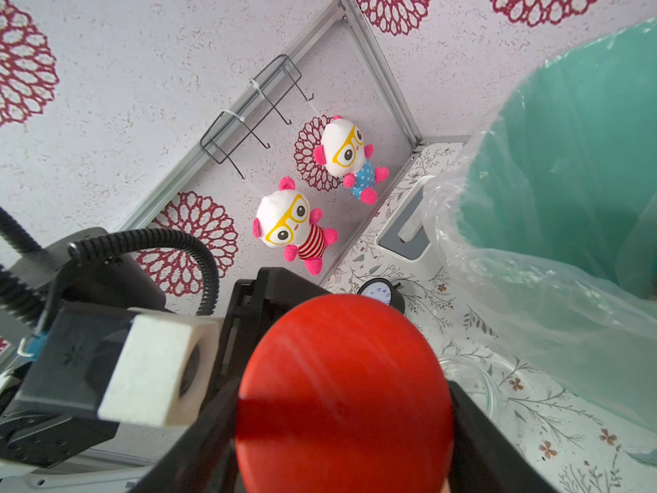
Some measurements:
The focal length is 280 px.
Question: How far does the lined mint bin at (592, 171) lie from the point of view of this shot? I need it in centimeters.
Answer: 26.0 centimeters.

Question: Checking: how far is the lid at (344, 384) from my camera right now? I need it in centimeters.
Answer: 7.3 centimeters.

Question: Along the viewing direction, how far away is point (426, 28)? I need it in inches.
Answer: 21.3 inches.

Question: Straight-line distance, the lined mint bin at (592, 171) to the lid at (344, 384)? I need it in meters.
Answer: 0.337 meters.

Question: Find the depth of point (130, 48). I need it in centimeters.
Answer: 47.0 centimeters.

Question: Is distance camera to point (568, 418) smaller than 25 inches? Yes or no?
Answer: Yes.

